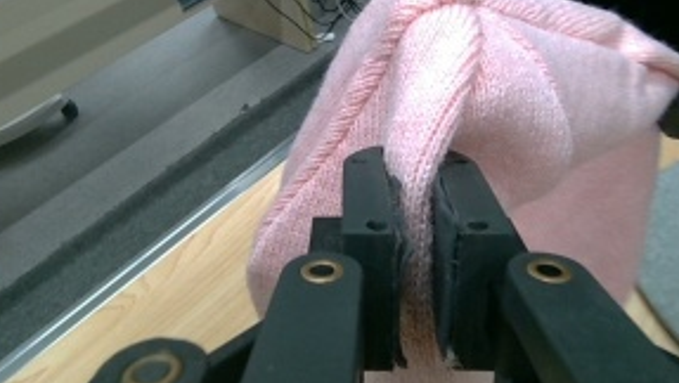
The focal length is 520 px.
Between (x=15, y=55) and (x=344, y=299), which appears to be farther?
(x=15, y=55)

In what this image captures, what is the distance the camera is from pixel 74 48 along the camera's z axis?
123.0 cm

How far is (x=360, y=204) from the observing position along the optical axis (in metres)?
0.08

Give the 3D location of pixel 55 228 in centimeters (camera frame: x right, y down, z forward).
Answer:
(-75.6, 9.6, 139.2)

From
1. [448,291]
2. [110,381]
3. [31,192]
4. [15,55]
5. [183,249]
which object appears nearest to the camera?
[110,381]

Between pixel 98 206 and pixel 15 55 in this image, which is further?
pixel 98 206

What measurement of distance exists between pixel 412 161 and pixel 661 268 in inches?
14.25

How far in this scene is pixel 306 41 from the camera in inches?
67.77

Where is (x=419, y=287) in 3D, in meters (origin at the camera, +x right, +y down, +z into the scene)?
(0.014, 0.017, 0.091)

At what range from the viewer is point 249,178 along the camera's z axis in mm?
1374

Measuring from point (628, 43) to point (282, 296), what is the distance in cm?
12.5

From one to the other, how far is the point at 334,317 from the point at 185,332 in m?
0.39

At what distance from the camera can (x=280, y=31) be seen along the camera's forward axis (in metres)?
1.77

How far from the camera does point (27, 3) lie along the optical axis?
1.12m

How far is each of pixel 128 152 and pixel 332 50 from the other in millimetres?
721

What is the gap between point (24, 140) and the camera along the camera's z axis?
5.533ft

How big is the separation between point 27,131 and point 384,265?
1.86 metres

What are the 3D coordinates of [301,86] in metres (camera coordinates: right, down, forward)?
(-0.118, -0.334, 1.610)

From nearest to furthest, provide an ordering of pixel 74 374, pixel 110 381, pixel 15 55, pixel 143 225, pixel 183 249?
pixel 110 381 < pixel 74 374 < pixel 183 249 < pixel 15 55 < pixel 143 225

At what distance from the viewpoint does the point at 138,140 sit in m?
1.58

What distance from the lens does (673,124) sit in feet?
0.60

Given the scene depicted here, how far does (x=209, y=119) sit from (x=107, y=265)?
53.4 centimetres

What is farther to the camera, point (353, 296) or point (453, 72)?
point (453, 72)
